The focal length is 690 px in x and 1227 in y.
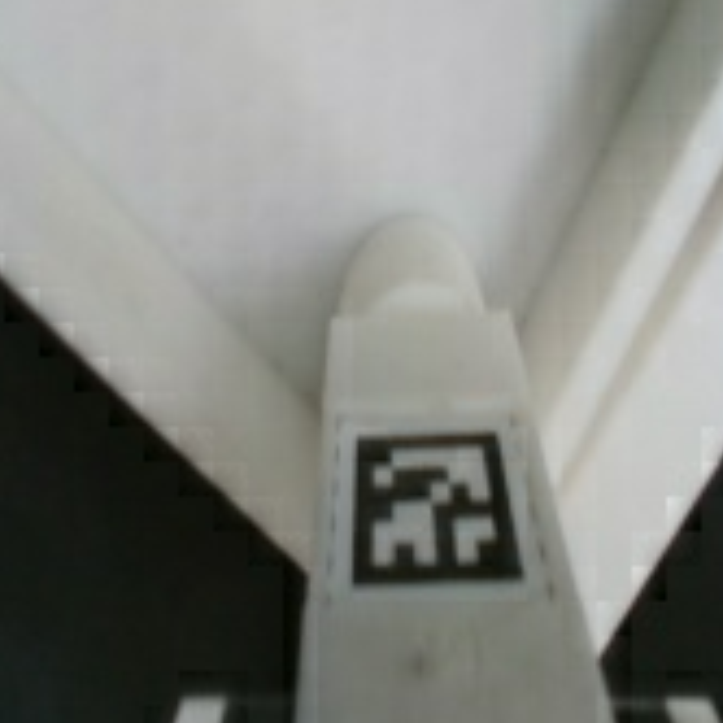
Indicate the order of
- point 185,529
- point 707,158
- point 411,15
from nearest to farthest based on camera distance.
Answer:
point 707,158 → point 411,15 → point 185,529

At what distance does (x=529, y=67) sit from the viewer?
0.137 meters

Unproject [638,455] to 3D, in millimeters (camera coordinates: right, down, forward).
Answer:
(51, 10, 126)

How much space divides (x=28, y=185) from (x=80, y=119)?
0.066 feet

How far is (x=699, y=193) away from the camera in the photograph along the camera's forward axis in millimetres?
116

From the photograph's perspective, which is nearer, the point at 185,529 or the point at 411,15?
the point at 411,15

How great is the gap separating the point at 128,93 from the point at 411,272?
2.32 inches

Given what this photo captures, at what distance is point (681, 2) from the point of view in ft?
0.439

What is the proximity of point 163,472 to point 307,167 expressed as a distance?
0.052 m

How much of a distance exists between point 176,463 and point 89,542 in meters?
0.024

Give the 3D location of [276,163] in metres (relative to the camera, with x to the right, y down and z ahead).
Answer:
(-0.017, -0.023, 0.141)

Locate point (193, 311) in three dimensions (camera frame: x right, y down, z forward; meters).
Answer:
(-0.033, -0.006, 0.139)

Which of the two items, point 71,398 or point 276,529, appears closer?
point 276,529

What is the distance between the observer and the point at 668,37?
134 millimetres

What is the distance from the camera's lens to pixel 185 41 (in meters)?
0.136

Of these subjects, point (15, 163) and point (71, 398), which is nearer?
point (15, 163)

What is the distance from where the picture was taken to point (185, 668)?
0.556ft

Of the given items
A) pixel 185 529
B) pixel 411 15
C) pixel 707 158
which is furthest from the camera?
pixel 185 529

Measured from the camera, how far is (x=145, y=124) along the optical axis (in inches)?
5.47

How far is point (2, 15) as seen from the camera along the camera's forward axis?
0.134 metres

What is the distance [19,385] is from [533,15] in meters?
0.116

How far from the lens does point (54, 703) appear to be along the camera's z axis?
0.562 ft
